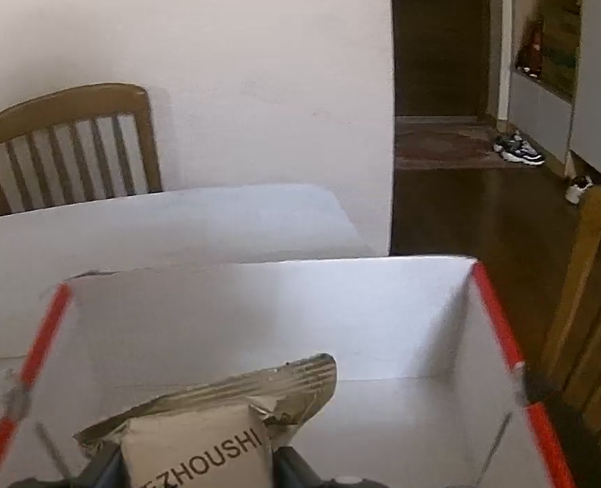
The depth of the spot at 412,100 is 294cm.
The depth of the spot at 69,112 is 113cm.
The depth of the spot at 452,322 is 35cm.
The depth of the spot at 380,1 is 118cm.
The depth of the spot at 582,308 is 162cm.
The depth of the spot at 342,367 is 37cm.
